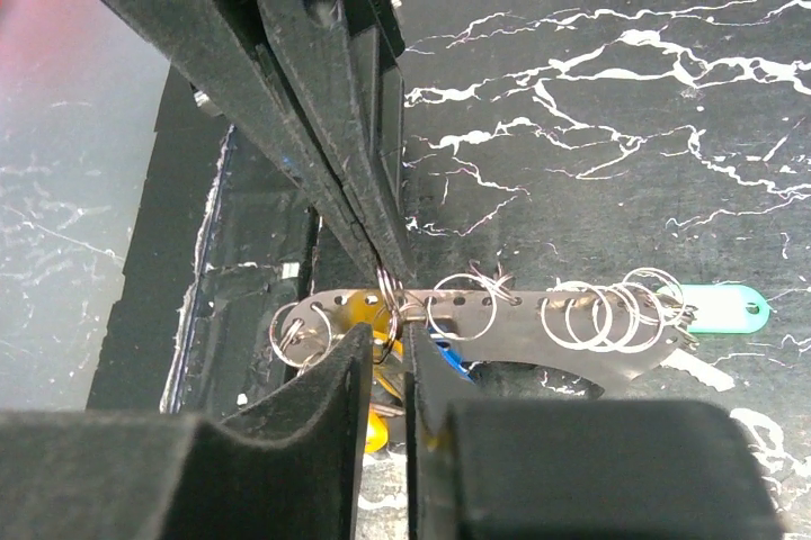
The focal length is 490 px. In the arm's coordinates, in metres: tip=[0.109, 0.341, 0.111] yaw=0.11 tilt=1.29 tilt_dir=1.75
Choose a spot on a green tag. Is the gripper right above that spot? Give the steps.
Green tag: at (733, 309)
Going straight down, the gripper lands at: (435, 389)
Error right in the image: about 0.138 m
Error up in the image: about 0.028 m
Image right, in the arm's axes = (cos(yaw), sin(yaw)) = (cos(0.11), sin(0.11)) = (0.994, 0.110)
Image up, in the arm's axes = (-sin(yaw), cos(yaw)) = (-0.110, 0.994)
Move = error right * image right + error up * image up = 0.138 * (0.994, 0.110) + 0.028 * (-0.110, 0.994) = (0.134, 0.043) m
Goal = tip + move = (0.109, 0.341) + (0.134, 0.043) = (0.243, 0.384) m
Distance to move = sqrt(0.134^2 + 0.043^2) = 0.141 m
Lined up (within 0.02 m)? 0.141 >= 0.02, so no
